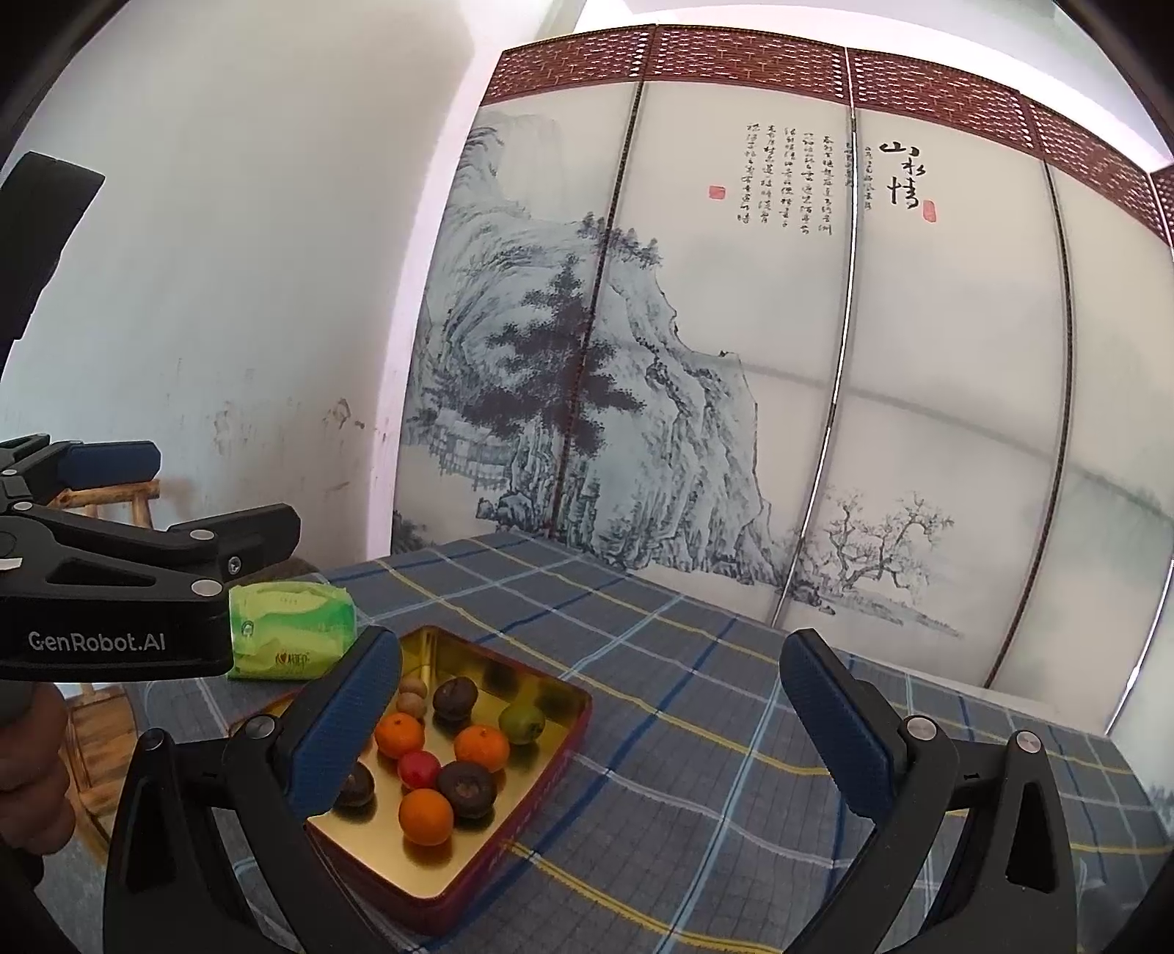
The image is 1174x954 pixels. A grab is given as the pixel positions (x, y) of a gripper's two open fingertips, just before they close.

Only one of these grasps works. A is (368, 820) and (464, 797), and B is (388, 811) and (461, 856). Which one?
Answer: B

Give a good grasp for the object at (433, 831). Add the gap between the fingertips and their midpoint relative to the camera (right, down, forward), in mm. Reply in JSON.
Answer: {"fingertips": [[383, 825], [469, 830]], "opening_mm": 56, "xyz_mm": [-103, 211, 216]}

